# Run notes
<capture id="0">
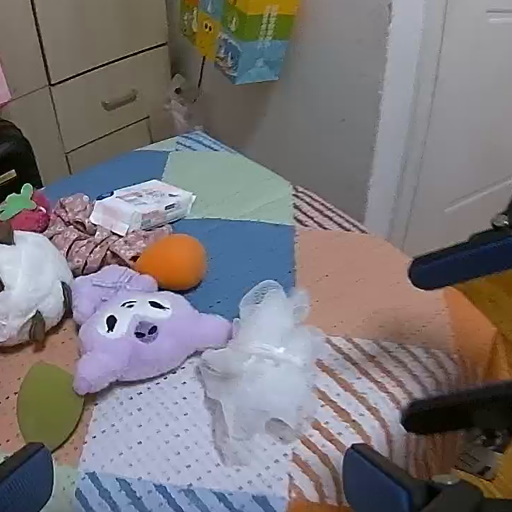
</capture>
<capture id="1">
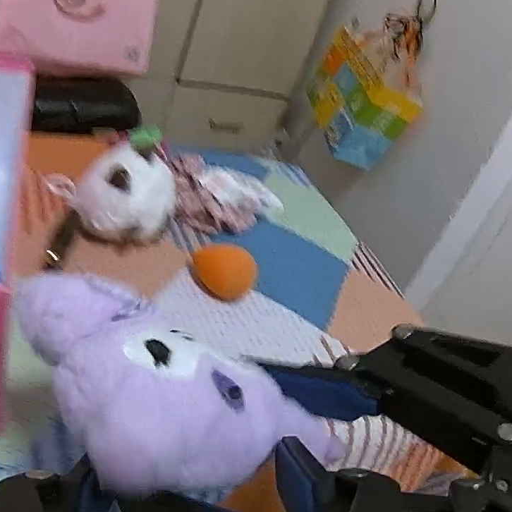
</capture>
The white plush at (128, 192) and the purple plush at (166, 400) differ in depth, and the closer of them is the purple plush.
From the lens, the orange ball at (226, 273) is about 38.9 centimetres away.
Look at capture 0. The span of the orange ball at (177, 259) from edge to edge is 4.7 centimetres.
